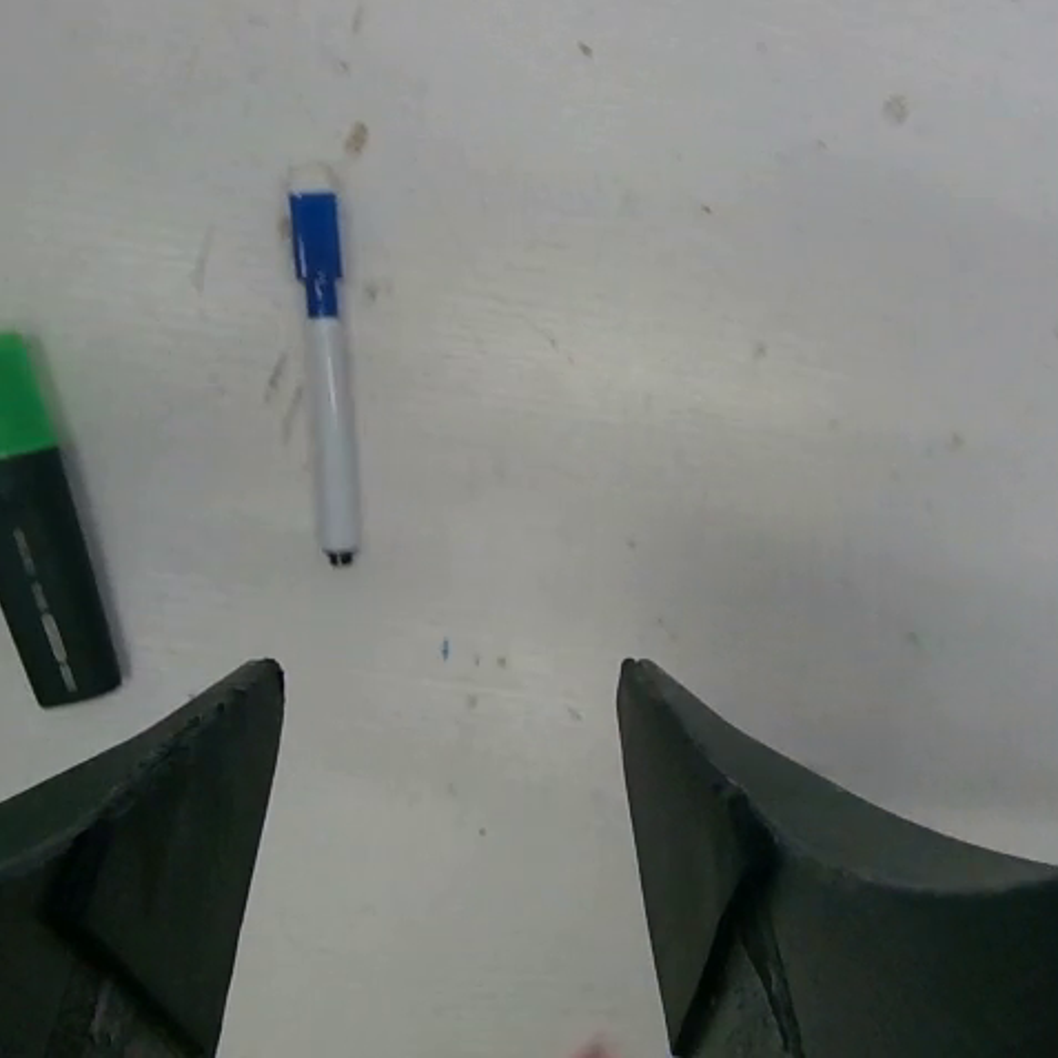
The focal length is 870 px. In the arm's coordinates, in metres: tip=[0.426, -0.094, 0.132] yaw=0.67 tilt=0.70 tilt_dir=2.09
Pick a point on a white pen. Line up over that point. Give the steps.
White pen: at (313, 187)
Where the gripper would land: (423, 553)
Offset right in the picture: about -0.029 m
Offset up in the picture: about 0.105 m
Picture right, in the arm's axes = (cos(yaw), sin(yaw)) = (cos(0.67), sin(0.67)) = (0.784, 0.621)
Picture up, in the arm's axes = (-sin(yaw), cos(yaw)) = (-0.621, 0.784)
Move = offset right * picture right + offset up * picture up = -0.029 * (0.784, 0.621) + 0.105 * (-0.621, 0.784) = (-0.088, 0.064) m
Target = tip + move = (0.426, -0.094) + (-0.088, 0.064) = (0.338, -0.030) m
Length of the move = sqrt((-0.088)^2 + 0.064^2) = 0.109 m
Already lined up (within 0.02 m)? 0.109 >= 0.02, so no
